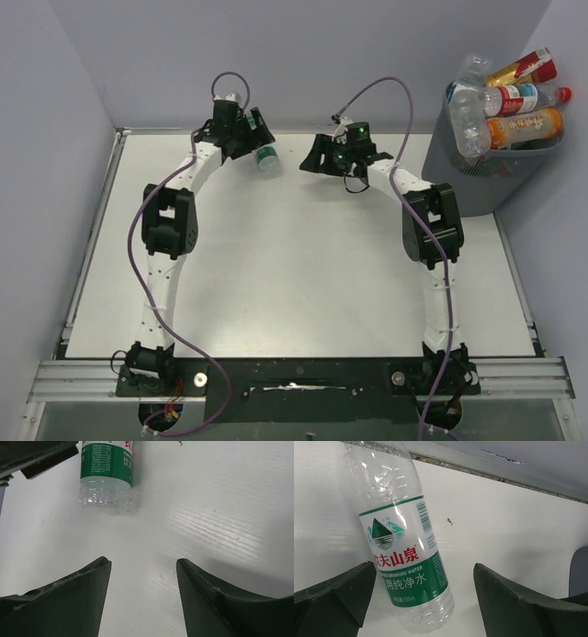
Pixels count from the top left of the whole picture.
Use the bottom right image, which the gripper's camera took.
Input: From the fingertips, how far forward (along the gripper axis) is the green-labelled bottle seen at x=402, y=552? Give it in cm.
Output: approximately 1.2cm
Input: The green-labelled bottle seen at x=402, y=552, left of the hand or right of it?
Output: left
